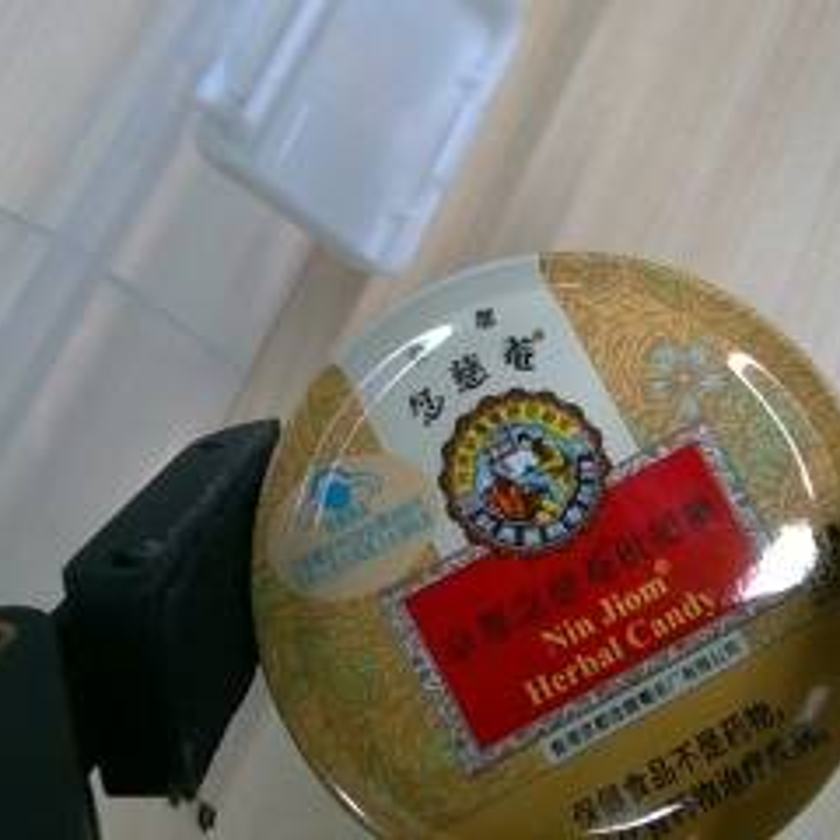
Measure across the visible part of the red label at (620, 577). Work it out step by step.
True size ≈ 3.3 cm
Endpoints: (444, 674), (736, 515)
Size in the image = √((736 − 444)² + (674 − 515)²) = 332 px
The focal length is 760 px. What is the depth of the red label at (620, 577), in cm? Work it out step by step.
Depth = focal length × true size ÷ size in the image = 760 × 3.3 ÷ 332 = 7.6 cm
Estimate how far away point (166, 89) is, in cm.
22.5
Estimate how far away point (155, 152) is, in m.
0.222
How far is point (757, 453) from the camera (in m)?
0.078
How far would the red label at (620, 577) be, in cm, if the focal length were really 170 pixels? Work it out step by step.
Depth = focal length × true size ÷ size in the image = 170 × 3.3 ÷ 332 = 1.7 cm
